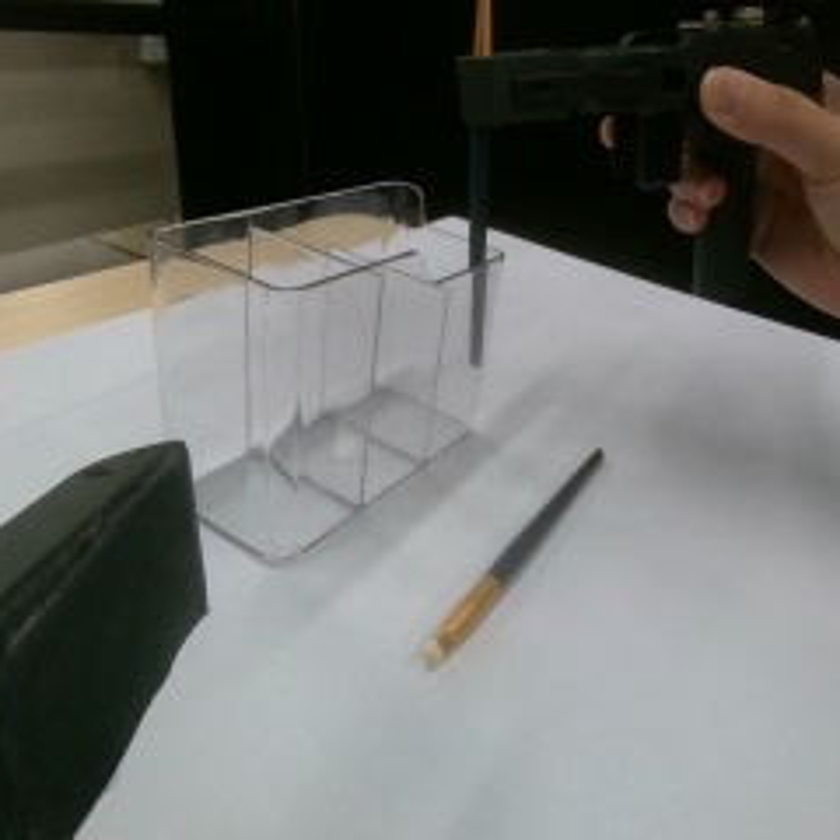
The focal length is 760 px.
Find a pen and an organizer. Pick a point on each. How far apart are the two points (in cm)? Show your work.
Pen: pixel (481, 596), depth ~ 25.0 cm
Organizer: pixel (323, 299), depth ~ 21.8 cm
Offset in the image plane ~ 10.3 cm
Depth offset = 25.0 - 21.8 = 3.2 cm
Total distance = sqrt(offset in the image plane**2 + depth offset**2) = sqrt(10.3**2 + 3.2**2) = 10.8 cm
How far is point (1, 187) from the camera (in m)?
1.439
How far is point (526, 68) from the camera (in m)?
0.273
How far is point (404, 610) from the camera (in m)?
0.249
